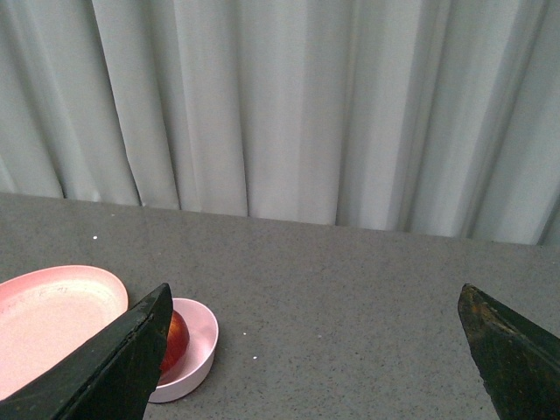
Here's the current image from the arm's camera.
Input: In this image, how far are the gripper's fingertips from the apple seen at <178, 334>?
(A) 63.1 centimetres
(B) 31.2 centimetres
Output: (B)
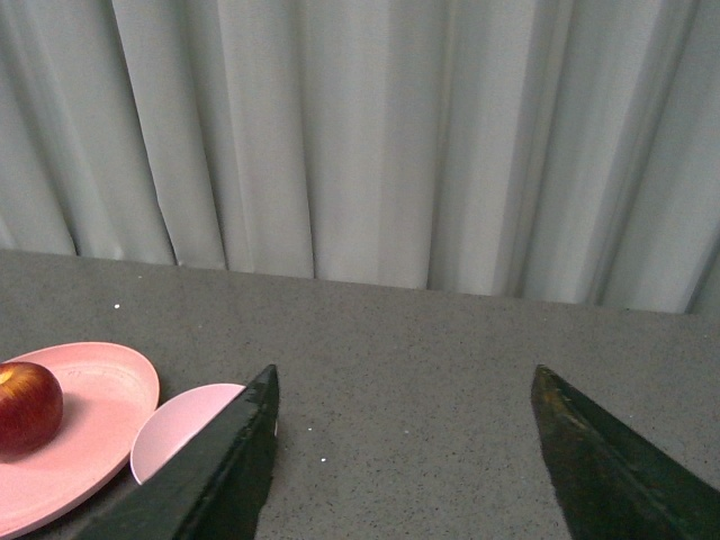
Input: In this image, how far are the gripper's fingertips from the apple seen at <30, 393>?
(A) 44.3 centimetres
(B) 26.5 centimetres
Output: (A)
